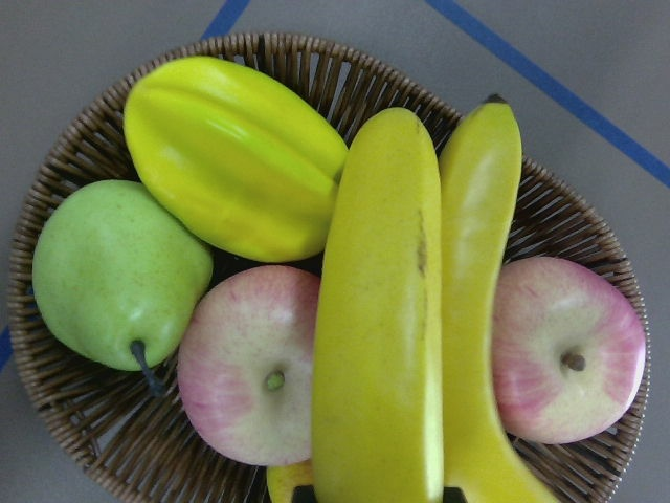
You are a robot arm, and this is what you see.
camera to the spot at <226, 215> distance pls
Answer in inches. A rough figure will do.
Roughly 8 in
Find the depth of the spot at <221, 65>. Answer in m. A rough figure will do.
Roughly 0.20 m
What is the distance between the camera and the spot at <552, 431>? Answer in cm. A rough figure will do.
Roughly 21 cm
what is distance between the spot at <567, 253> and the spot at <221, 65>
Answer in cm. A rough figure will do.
Roughly 20 cm
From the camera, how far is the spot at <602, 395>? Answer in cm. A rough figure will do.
Roughly 20 cm
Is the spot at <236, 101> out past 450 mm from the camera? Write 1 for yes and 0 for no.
0
